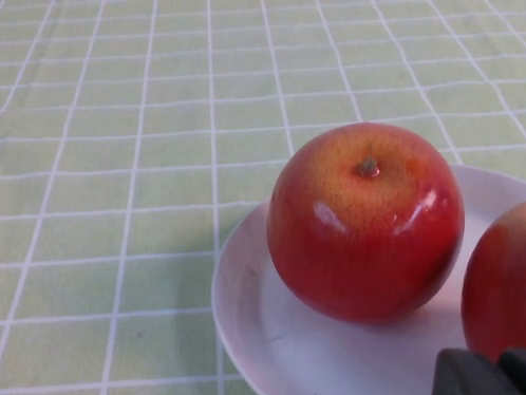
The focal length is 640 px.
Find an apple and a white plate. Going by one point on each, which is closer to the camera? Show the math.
Apple: pixel (365, 219), depth ≈ 23.2 cm
White plate: pixel (352, 386), depth ≈ 25.8 cm
Compare the depths: 23.2 < 25.8
Closer: apple
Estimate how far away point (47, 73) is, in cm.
49.2
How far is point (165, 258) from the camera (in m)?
0.326
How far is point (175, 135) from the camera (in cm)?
41.5
